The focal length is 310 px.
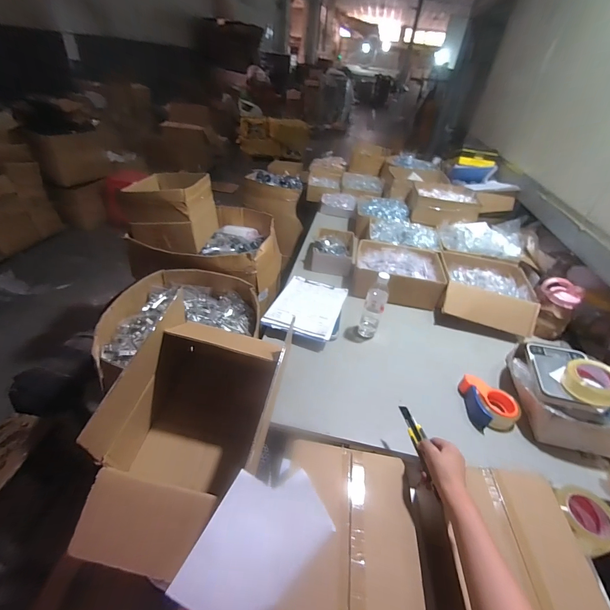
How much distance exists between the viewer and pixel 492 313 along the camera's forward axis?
3.507 feet

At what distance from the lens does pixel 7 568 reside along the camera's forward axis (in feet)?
3.42

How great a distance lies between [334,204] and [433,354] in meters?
1.06

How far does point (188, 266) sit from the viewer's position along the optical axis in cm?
107.7

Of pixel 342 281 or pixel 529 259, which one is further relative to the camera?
pixel 529 259

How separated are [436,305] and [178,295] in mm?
917

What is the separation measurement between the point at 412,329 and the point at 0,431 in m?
1.36

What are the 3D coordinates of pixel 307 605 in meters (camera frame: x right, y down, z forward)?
(0.004, 0.458, 0.461)

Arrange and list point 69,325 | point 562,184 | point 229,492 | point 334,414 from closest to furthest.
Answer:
point 229,492, point 334,414, point 562,184, point 69,325

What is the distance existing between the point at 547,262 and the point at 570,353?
60.1 centimetres

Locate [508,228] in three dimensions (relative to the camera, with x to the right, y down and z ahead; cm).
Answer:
(96.3, -36.5, 145.8)

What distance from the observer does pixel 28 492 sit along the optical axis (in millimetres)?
1087

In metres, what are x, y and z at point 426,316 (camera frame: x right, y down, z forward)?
(0.455, 0.044, 1.145)

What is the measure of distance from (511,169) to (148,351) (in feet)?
6.84

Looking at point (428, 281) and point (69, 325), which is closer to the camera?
point (428, 281)

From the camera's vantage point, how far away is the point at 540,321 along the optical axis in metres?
1.09

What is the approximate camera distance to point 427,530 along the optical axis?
0.66 m

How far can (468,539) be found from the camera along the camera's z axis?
0.46m

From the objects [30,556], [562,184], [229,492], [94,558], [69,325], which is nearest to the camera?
[229,492]

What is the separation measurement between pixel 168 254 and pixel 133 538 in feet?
2.69

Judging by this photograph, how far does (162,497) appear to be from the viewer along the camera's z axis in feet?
1.75

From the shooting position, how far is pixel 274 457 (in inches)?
26.94

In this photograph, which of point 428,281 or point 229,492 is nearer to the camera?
point 229,492
